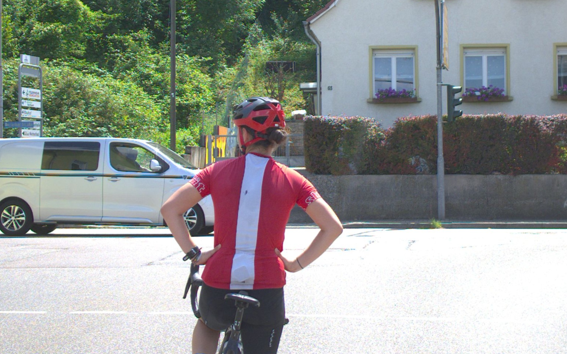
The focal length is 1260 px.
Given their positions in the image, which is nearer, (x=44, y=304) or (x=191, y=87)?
(x=44, y=304)

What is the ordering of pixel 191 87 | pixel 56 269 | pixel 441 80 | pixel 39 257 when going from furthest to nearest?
pixel 191 87, pixel 441 80, pixel 39 257, pixel 56 269

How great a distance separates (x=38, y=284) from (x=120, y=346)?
4941 millimetres

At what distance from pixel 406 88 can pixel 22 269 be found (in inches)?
832

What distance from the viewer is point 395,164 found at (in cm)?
3036

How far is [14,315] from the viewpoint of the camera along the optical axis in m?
11.6

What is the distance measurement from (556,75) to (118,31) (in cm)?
2331

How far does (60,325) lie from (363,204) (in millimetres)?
19949

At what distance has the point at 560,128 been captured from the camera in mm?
29990

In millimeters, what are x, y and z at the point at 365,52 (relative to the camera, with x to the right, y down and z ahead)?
(2328, -3505, 35699)

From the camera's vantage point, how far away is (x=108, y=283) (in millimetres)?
14248

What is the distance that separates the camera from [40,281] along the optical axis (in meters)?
14.6

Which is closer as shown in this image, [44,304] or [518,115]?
[44,304]

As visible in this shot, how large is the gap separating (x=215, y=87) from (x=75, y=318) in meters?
38.3

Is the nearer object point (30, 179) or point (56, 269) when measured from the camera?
point (56, 269)

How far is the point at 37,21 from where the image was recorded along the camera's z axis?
46.9 meters

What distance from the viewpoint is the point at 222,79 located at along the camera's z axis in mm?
51139

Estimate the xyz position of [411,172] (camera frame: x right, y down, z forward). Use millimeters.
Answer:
(3086, -107, 30466)

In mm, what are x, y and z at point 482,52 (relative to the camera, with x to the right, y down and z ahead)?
(5618, -3492, 35580)

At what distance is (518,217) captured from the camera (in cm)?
2992

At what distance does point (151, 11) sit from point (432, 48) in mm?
21198

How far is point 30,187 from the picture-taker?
23810 mm

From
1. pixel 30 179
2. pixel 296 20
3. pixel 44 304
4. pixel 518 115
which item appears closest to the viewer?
pixel 44 304
